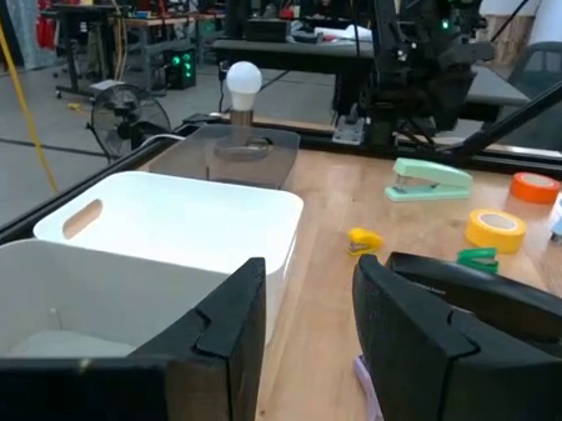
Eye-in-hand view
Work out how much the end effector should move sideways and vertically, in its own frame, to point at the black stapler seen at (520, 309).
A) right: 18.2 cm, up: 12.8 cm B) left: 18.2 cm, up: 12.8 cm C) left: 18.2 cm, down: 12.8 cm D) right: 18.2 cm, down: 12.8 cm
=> D
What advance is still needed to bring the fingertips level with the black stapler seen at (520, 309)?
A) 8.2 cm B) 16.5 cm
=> B
